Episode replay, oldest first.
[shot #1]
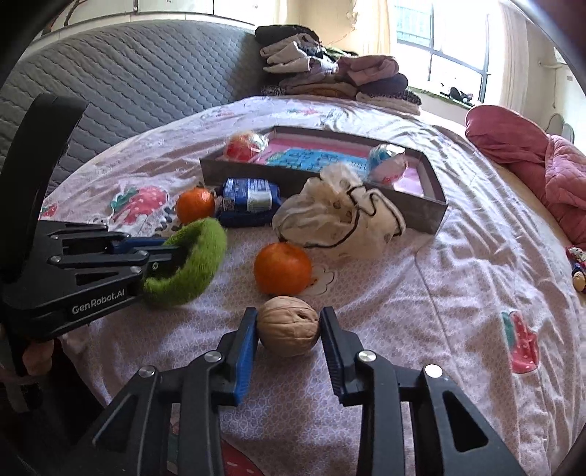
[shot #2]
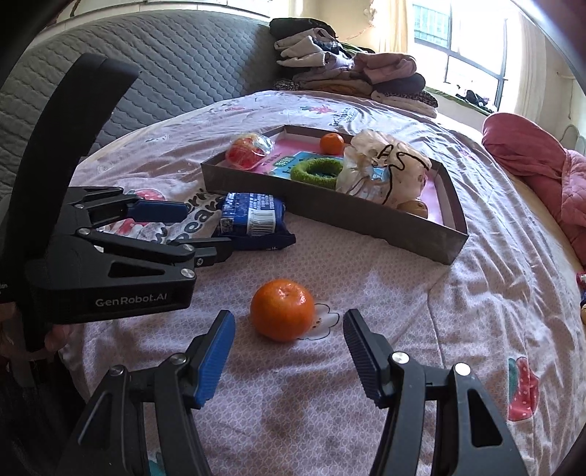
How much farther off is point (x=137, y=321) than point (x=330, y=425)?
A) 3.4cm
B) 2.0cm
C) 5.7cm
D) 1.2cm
A
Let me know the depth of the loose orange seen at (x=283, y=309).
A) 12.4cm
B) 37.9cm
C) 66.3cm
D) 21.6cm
A
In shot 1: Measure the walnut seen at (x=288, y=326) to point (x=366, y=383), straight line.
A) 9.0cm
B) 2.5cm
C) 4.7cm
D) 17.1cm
C
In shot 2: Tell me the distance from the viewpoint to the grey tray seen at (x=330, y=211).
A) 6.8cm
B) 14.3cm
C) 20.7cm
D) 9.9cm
C
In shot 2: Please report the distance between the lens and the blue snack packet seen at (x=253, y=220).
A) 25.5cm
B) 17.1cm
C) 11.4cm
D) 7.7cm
B
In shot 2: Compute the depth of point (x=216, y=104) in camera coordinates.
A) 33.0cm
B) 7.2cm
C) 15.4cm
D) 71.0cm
D
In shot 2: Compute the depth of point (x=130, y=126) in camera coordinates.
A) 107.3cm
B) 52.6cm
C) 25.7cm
B
